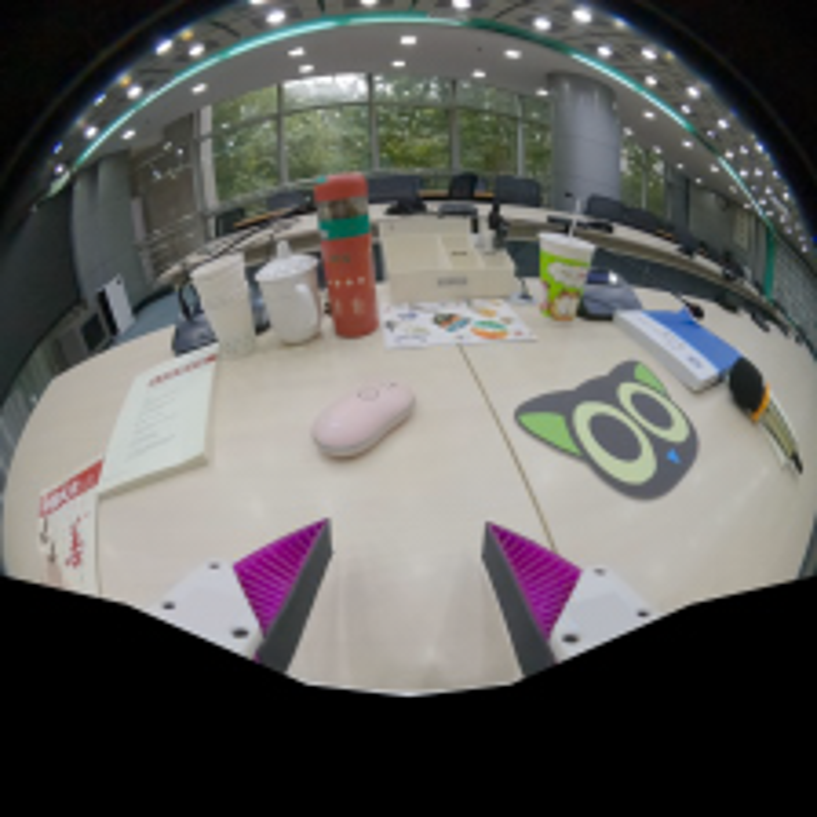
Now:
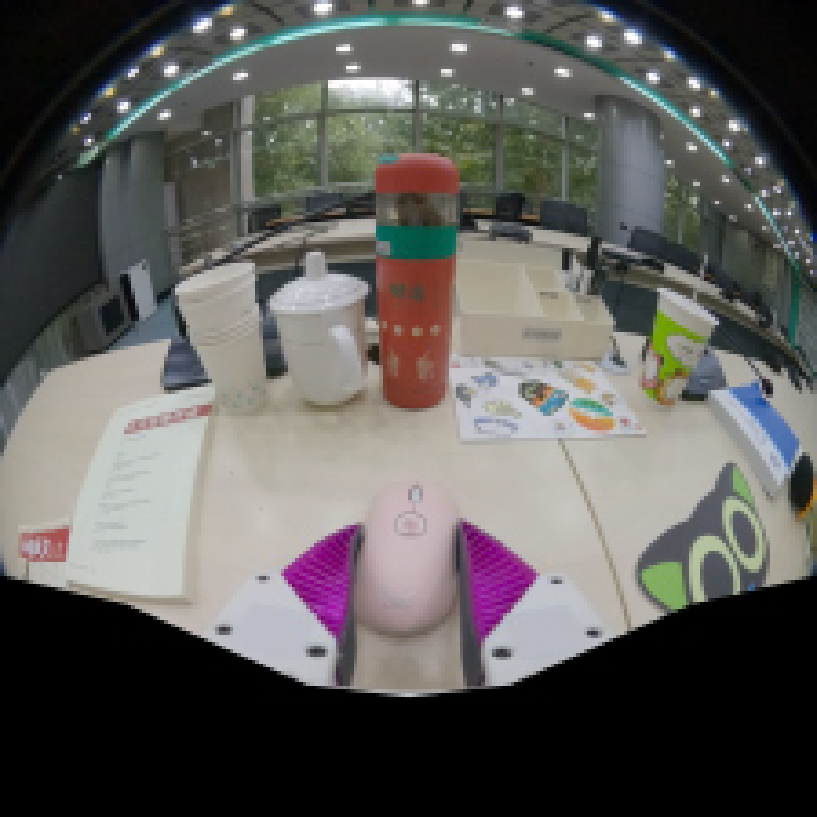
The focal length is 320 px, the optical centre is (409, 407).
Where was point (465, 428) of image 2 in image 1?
[388, 342]
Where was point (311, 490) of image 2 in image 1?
[289, 386]
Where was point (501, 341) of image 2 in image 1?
[421, 289]
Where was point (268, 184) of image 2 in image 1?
[229, 187]
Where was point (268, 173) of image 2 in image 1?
[228, 176]
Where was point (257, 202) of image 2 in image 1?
[221, 206]
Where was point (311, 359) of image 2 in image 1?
[285, 308]
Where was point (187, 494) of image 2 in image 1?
[206, 402]
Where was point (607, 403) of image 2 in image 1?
[505, 322]
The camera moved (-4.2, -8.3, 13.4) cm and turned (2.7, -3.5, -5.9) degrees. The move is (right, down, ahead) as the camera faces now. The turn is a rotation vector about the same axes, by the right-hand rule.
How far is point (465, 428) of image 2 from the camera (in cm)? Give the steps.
Same point in image 1: (388, 342)
Lens distortion: small
Corrected for the turn = (388, 342) rotated by (-2.7, 3.5, 5.9) degrees = (414, 357)
Disparity in y = 357 − 428 = -71 px
Pixels from centre = 357 − 407 = -50 px
Depth = (focal length × move down − pixels from centre × move ahead) / disparity = (320 × (-8.3) − (-50) × 13.4) / (-71) = (-2656 − (-670)) / (-71) = -1986 / (-71) = 28.0 cm
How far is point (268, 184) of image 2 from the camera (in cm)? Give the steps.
Same point in image 1: (229, 187)
Lens distortion: too large to triangulate
Estimated depth ≈ 359.0 cm
